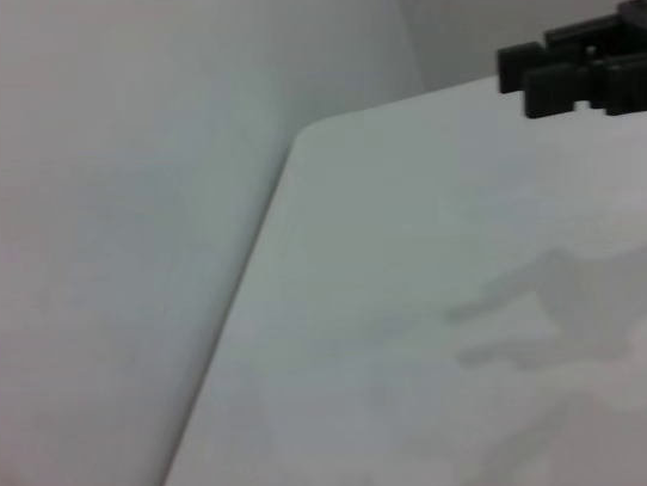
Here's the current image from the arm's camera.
**Question:** distance from camera to the point at x=627, y=136? No need to be exact.
**Answer:** I'd estimate 49 centimetres.

**Question:** Checking: how far is the point at x=129, y=244 from my camera right now? No need to be exact.
**Answer:** About 43 centimetres.

**Question:** Need depth of the point at x=530, y=438 from the camera. No need to be exact.
**Answer:** It's about 35 centimetres away.

**Question:** How far back from the lens is the point at x=609, y=362? No need to be exact.
**Answer:** Close to 37 centimetres.

**Question:** Pick the farther one: the point at x=211, y=426 or the point at x=6, y=283.
**Answer:** The point at x=211, y=426 sits farther back.

**Question:** Does the point at x=125, y=478 fall at a range of less than 50 centimetres from the camera?
**Answer:** Yes.

**Question:** What's the spatial distance between the point at x=125, y=478 and the point at x=627, y=136? No need to be exact.
**Answer:** Straight line: 38 centimetres.

**Question:** What is the Euclidean distance between the point at x=609, y=362 and the point at x=211, y=426? No need to be exact.
**Answer:** I get 22 centimetres.

